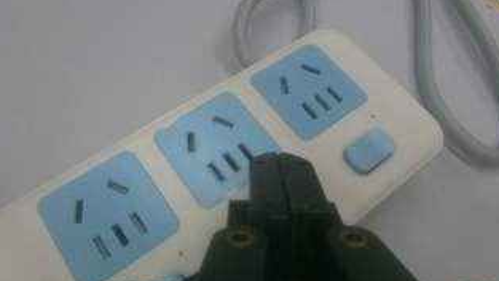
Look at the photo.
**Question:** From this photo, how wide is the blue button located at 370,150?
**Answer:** 12 millimetres.

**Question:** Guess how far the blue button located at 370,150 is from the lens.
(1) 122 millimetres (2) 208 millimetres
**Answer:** (1)

